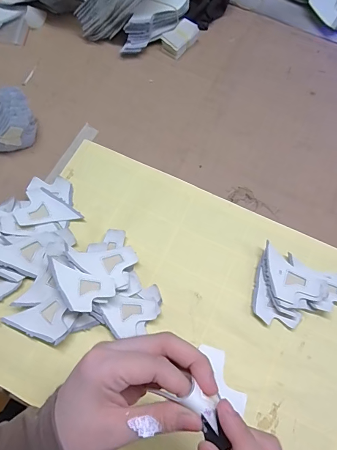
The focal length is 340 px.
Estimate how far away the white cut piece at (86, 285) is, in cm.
37.2
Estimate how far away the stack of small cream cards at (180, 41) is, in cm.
55.0
